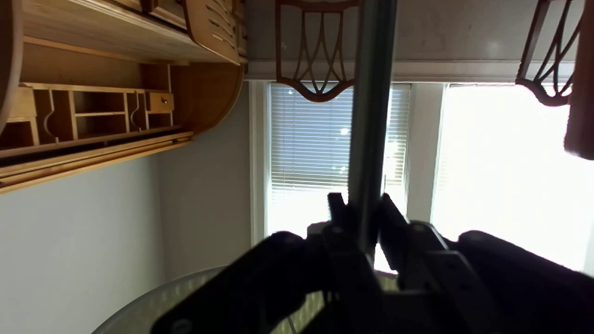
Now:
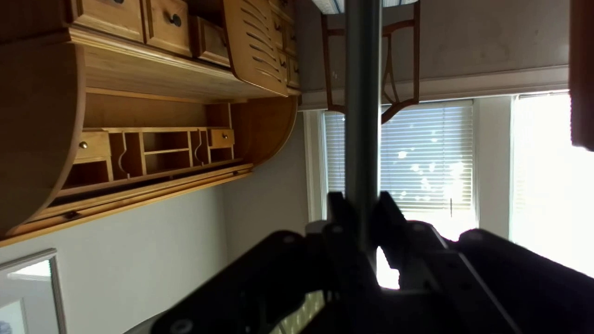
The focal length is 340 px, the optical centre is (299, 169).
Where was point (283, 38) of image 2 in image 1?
[233, 0]
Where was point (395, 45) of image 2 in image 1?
[346, 23]
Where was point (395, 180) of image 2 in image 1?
[336, 155]
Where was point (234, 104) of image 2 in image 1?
[174, 66]
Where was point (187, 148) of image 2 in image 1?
[123, 112]
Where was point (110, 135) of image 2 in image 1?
[35, 92]
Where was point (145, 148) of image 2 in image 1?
[76, 109]
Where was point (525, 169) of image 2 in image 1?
[449, 150]
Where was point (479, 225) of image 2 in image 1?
[407, 200]
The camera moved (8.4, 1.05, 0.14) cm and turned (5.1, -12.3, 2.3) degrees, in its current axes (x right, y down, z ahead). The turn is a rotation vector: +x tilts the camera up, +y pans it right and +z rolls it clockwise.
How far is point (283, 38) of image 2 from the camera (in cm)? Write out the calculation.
In image 1: (233, 0)
Lens distortion: small
Without the rotation = (233, 0) rotated by (-5.1, 12.3, -2.3) degrees = (302, 40)
Parallax in x = 302 - 283 = 19 px
Pixels from centre = 302 - 299 = 3 px
Depth = (focal length × move right - pixels from centre × move ahead) / parallax = (340 × 8.4 - 3 × 0.14) / 19 = (2856 - 0.42) / 19 = 2855.58 / 19 = 150.3 cm
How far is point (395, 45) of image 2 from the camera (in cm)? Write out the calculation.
In image 1: (346, 23)
Lens distortion: small
Without the rotation = (346, 23) rotated by (-5.1, 12.3, -2.3) degrees = (415, 48)
Parallax in x = 415 - 395 = 20 px
Pixels from centre = 415 - 299 = 116 px
Depth = (focal length × move right - pixels from centre × move ahead) / parallax = (340 × 8.4 - 116 × 0.14) / 20 = (2856 - 16.24) / 20 = 2839.76 / 20 = 142.0 cm
